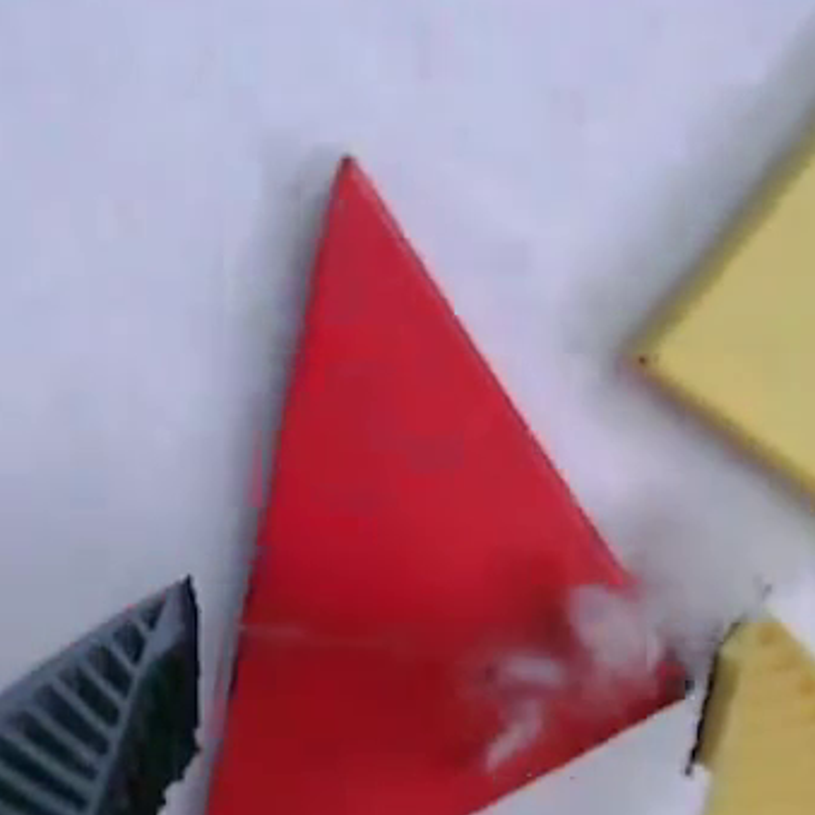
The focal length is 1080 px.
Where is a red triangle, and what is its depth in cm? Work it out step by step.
Position in the image: (419, 621)
Endpoints: (253, 561), (673, 641)
Span in the image = √((673 - 253)² + (641 - 561)²) = 428 px
True span ≈ 4.7 cm
Distance from the camera = focal length · true span / span in the image = 1080 · 4.7 / 428 = 11.9 cm
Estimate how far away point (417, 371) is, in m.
0.114
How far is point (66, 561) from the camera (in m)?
0.128
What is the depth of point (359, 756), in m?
0.122
